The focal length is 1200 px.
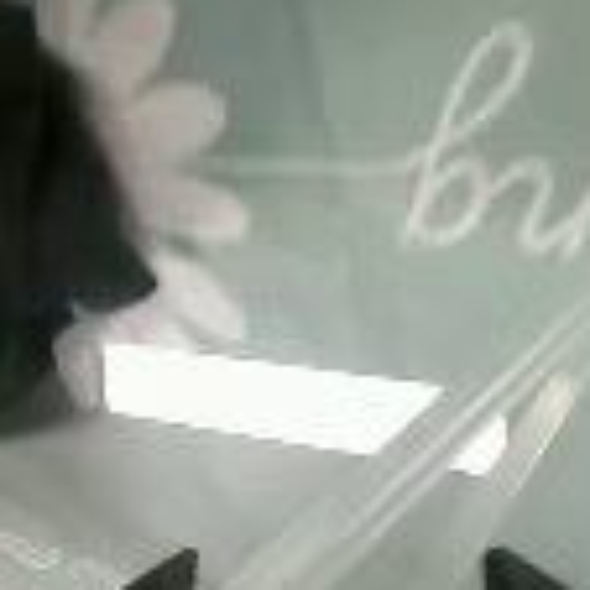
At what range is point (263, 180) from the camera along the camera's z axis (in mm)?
234

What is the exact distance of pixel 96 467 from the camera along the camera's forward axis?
31.4 centimetres

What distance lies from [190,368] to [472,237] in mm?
87

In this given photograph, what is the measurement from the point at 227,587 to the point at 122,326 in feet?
0.245

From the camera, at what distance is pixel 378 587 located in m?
0.267

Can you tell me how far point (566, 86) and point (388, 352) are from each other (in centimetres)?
6.8

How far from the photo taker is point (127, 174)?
10.10 inches

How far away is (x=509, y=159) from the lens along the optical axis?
198 millimetres

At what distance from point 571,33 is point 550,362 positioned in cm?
5.9

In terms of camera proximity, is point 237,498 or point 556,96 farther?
point 237,498

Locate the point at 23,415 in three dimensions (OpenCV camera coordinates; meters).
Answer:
(-0.073, 0.032, 0.324)

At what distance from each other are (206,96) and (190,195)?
24 mm

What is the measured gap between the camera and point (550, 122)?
191 mm

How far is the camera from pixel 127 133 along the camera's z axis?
0.251 meters

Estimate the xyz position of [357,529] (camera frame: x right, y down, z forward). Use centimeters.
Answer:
(1.4, 5.2, 26.2)

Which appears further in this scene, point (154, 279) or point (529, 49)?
point (154, 279)

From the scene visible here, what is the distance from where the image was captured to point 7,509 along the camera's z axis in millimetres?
354

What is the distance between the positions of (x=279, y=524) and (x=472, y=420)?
6.9cm

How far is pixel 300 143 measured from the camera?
0.735ft

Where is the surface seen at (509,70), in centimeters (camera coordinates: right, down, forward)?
(3.4, -3.6, 19.1)

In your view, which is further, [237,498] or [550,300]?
[237,498]
